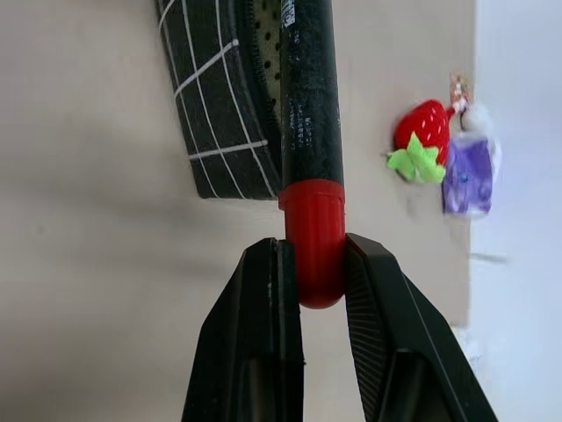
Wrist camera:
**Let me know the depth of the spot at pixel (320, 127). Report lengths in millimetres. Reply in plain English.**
Around 104 millimeters.

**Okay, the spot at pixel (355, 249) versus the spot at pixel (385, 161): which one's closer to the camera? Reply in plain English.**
That's the spot at pixel (355, 249).

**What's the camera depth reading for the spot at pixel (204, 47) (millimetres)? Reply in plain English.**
The spot at pixel (204, 47) sits about 184 millimeters away.

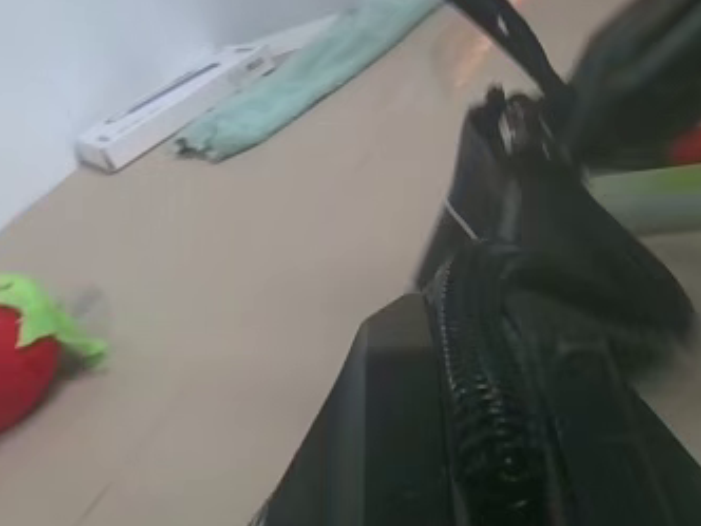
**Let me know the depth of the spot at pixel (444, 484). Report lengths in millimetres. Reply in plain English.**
Around 60 millimeters.

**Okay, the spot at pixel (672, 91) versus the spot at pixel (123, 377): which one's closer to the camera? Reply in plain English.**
That's the spot at pixel (672, 91).

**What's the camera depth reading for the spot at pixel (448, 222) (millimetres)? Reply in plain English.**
The spot at pixel (448, 222) sits about 182 millimeters away.

